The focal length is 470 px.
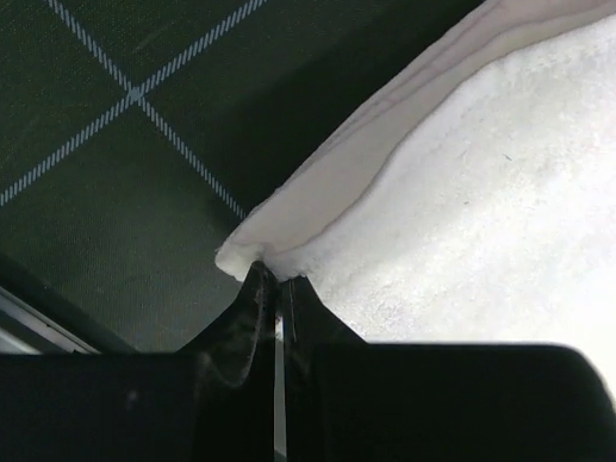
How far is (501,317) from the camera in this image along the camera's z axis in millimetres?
217

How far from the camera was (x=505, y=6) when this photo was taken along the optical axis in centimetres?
15.3

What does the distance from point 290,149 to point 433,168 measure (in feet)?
0.17

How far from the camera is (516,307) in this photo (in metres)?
0.22

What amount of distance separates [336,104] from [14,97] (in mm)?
99

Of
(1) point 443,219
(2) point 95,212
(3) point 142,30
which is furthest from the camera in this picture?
(1) point 443,219

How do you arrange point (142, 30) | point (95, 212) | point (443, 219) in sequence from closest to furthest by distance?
1. point (142, 30)
2. point (95, 212)
3. point (443, 219)

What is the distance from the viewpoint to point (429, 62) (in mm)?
156

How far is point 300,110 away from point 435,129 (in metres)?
0.05

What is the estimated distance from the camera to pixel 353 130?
0.16m

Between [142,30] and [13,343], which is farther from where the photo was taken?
[13,343]

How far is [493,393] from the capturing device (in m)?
0.03

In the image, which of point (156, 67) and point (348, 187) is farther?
point (348, 187)

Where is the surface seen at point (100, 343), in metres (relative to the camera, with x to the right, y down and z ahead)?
(-0.083, 0.045, 0.183)

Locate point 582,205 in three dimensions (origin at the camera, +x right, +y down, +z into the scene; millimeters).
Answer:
(112, -11, 195)

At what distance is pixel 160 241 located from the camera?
0.547 ft

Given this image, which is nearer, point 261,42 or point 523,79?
point 261,42

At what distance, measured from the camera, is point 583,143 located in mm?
179

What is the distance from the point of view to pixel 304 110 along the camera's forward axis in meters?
0.15

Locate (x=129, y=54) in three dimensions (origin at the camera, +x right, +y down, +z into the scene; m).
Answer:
(-0.052, -0.052, 0.133)

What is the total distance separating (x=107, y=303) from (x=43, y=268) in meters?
0.03

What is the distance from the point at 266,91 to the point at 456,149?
7.3 cm

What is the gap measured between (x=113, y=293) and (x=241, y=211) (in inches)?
2.28
